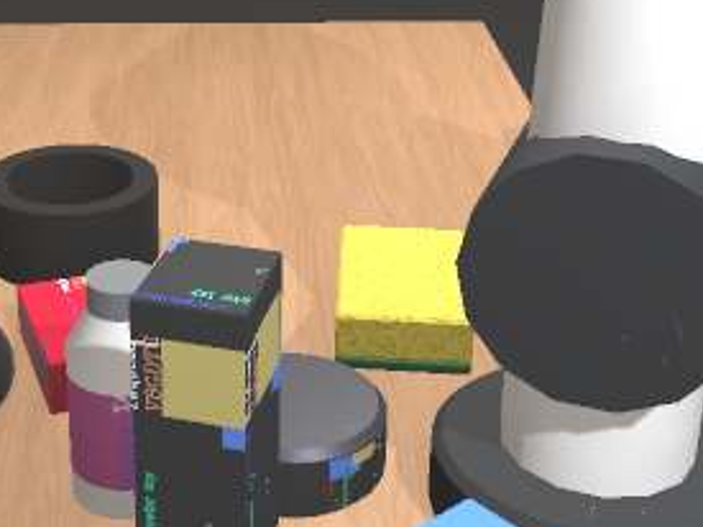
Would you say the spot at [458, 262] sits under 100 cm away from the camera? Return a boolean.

True

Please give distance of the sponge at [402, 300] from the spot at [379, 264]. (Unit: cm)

4.0 cm.

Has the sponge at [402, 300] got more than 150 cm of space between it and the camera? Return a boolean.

False

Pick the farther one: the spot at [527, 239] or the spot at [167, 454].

The spot at [527, 239].

